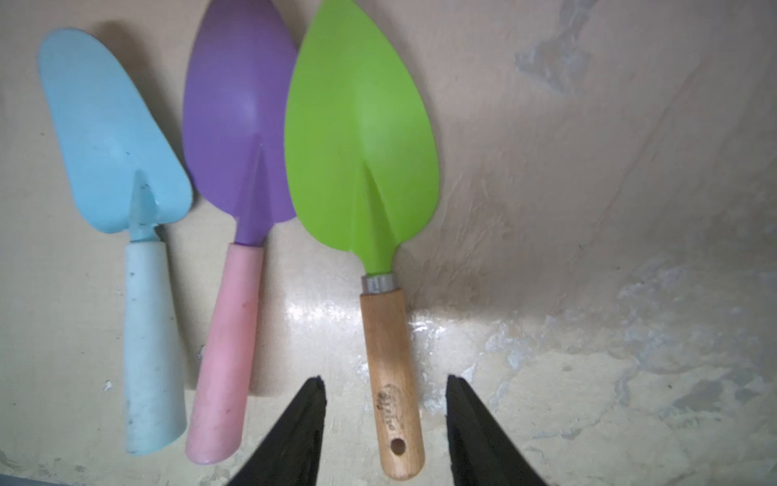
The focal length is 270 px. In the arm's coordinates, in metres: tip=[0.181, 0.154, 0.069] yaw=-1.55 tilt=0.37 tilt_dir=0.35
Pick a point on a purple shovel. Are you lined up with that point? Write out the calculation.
Purple shovel: pixel (239, 114)
Spot straight below the gripper: (394, 346)
Gap right in the picture ≈ -0.081 m
Gap up in the picture ≈ 0.105 m
Picture right, in the arm's axes = (cos(yaw), sin(yaw)) = (cos(-1.55), sin(-1.55)) = (0.021, -1.000)
Picture up, in the arm's axes = (-sin(yaw), cos(yaw)) = (1.000, 0.021)
Move = gap right * picture right + gap up * picture up = -0.081 * (0.021, -1.000) + 0.105 * (1.000, 0.021) = (0.103, 0.083) m
New position = tip + move = (0.181, 0.154) + (0.103, 0.083) = (0.284, 0.237) m
Length of the move = sqrt(0.103^2 + 0.083^2) = 0.132 m
Lined up (within 0.02 m)? 0.132 >= 0.02, so no
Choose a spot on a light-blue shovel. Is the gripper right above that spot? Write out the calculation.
Light-blue shovel: pixel (110, 134)
Spot straight below the gripper: (394, 346)
Gap right in the picture ≈ -0.157 m
Gap up in the picture ≈ 0.097 m
Picture right, in the arm's axes = (cos(yaw), sin(yaw)) = (cos(-1.55), sin(-1.55)) = (0.021, -1.000)
Picture up, in the arm's axes = (-sin(yaw), cos(yaw)) = (1.000, 0.021)
Move = gap right * picture right + gap up * picture up = -0.157 * (0.021, -1.000) + 0.097 * (1.000, 0.021) = (0.094, 0.159) m
New position = tip + move = (0.181, 0.154) + (0.094, 0.159) = (0.275, 0.313) m
Length of the move = sqrt(0.094^2 + 0.159^2) = 0.185 m
Lined up (within 0.02 m)? 0.185 >= 0.02, so no
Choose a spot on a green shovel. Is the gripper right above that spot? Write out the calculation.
Green shovel: pixel (361, 138)
Spot straight below the gripper: (394, 346)
Gap right in the picture ≈ -0.018 m
Gap up in the picture ≈ 0.092 m
Picture right, in the arm's axes = (cos(yaw), sin(yaw)) = (cos(-1.55), sin(-1.55)) = (0.021, -1.000)
Picture up, in the arm's axes = (-sin(yaw), cos(yaw)) = (1.000, 0.021)
Move = gap right * picture right + gap up * picture up = -0.018 * (0.021, -1.000) + 0.092 * (1.000, 0.021) = (0.092, 0.020) m
New position = tip + move = (0.181, 0.154) + (0.092, 0.020) = (0.273, 0.174) m
Length of the move = sqrt(0.092^2 + 0.020^2) = 0.094 m
Lined up (within 0.02 m)? 0.094 >= 0.02, so no
